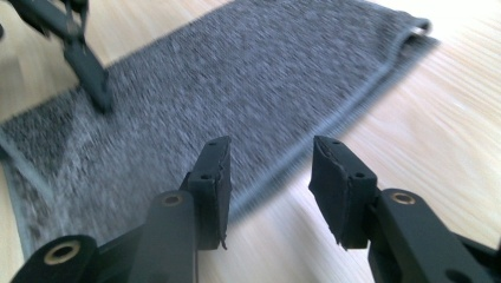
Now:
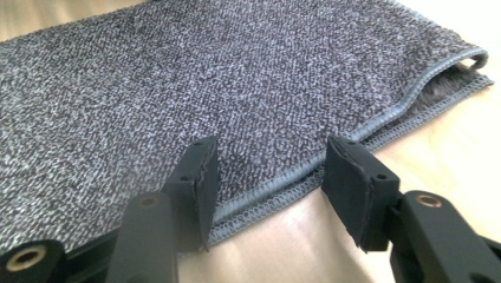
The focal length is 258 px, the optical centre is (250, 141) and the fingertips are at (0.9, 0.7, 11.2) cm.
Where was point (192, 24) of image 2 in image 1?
[216, 40]
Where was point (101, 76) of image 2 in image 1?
[161, 91]
